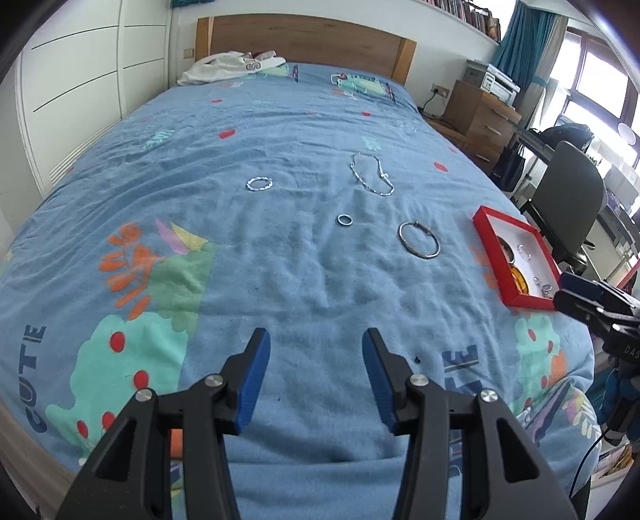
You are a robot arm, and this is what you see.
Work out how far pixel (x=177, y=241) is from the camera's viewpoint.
10.6 inches from the camera.
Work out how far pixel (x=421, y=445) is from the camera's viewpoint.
1.9 inches from the camera.
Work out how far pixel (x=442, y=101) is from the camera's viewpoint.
58.9 inches from the camera.
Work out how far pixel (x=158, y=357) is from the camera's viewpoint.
7.4 inches from the camera.
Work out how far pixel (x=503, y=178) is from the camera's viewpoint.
53.0 inches from the camera.
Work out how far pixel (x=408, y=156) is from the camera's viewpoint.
21.8 inches from the camera.
